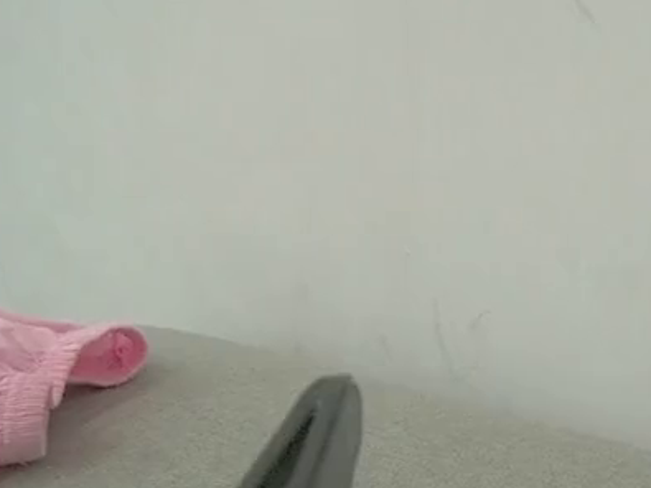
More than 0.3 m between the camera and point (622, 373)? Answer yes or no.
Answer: yes
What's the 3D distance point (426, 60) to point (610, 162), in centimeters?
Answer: 14.9 cm
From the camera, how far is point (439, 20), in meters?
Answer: 0.552 m
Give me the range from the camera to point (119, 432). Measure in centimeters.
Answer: 48.3 cm
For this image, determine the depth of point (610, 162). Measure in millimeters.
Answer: 504 mm
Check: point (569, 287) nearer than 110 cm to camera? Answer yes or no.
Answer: yes
